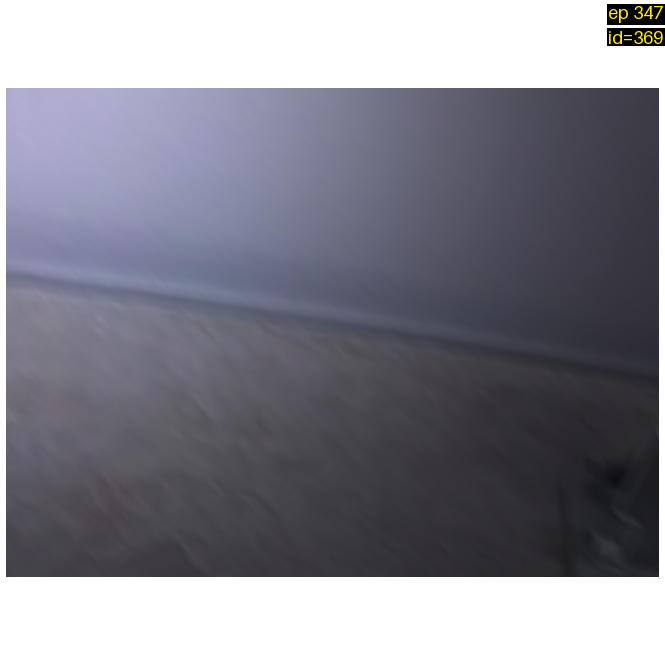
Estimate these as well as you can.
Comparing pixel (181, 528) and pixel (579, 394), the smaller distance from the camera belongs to pixel (181, 528).
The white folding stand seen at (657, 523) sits 45.7 centimetres from the camera.
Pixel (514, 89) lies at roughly 52.0 centimetres from the camera.
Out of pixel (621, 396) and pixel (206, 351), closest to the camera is pixel (206, 351).
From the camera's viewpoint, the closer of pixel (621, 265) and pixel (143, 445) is pixel (143, 445).
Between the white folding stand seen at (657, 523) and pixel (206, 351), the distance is 28.1 centimetres.
